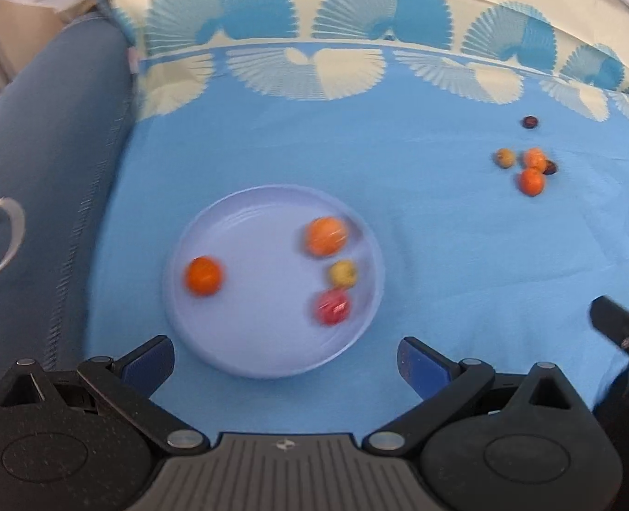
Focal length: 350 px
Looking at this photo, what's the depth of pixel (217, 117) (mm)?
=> 465mm
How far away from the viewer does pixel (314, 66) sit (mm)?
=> 525mm
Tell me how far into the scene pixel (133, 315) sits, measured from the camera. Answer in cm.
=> 29.9cm
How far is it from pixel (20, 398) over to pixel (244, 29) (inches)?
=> 24.0in
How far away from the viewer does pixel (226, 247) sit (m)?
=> 0.340m
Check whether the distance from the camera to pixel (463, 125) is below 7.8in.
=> No
